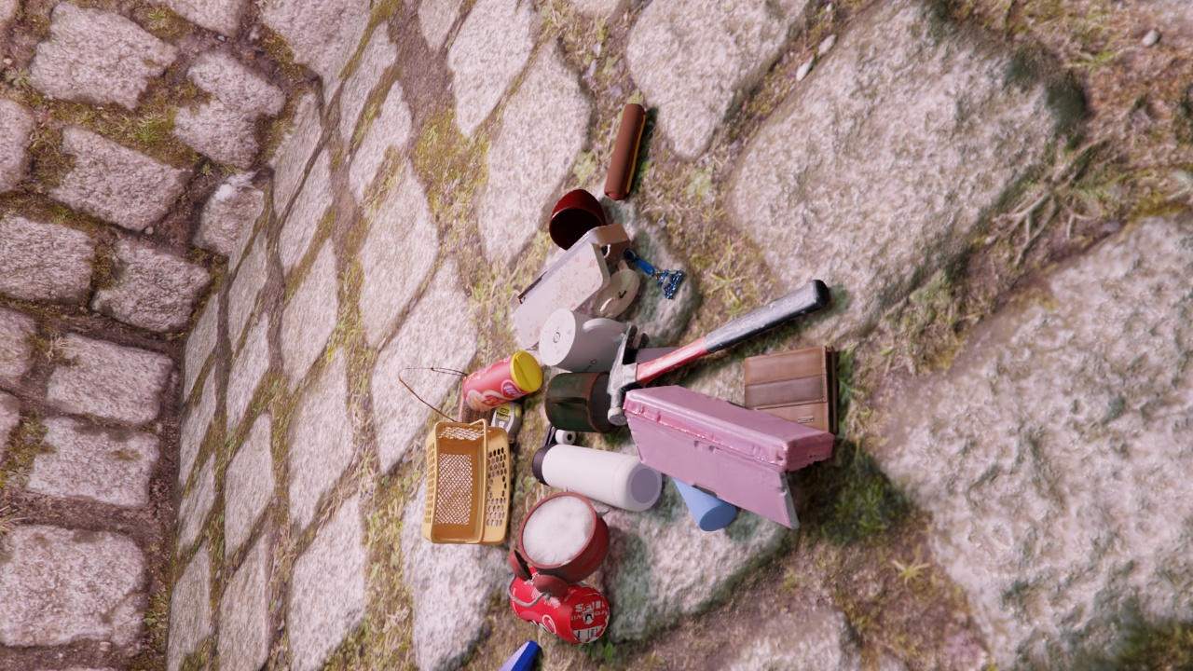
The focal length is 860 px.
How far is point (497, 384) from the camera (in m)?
1.342
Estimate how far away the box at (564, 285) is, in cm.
128.2
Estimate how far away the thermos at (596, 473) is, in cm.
116.1
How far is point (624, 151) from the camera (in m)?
1.294
